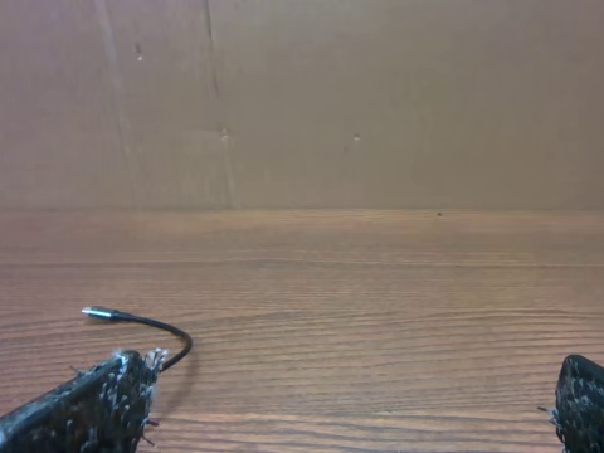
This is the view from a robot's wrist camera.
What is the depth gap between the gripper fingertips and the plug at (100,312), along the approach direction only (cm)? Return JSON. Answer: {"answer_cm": 25.1}
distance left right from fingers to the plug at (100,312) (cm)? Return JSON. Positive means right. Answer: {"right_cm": -25.6}
